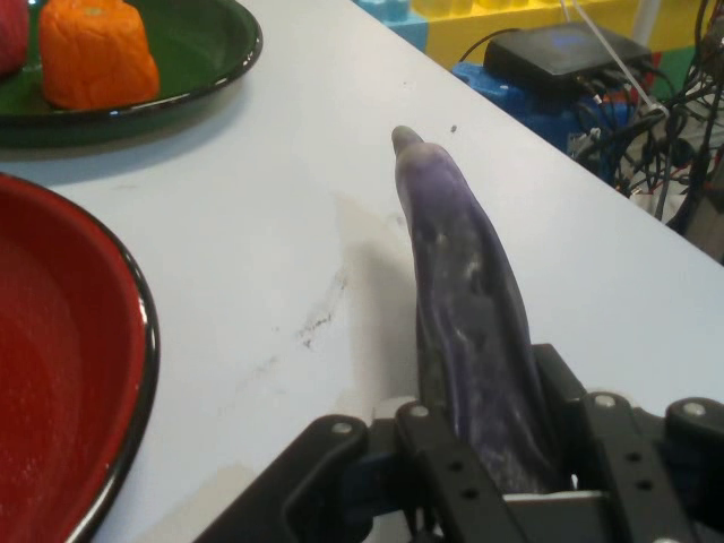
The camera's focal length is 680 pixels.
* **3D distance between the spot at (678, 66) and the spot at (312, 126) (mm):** 1661
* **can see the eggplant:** Yes.
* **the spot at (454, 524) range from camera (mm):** 98
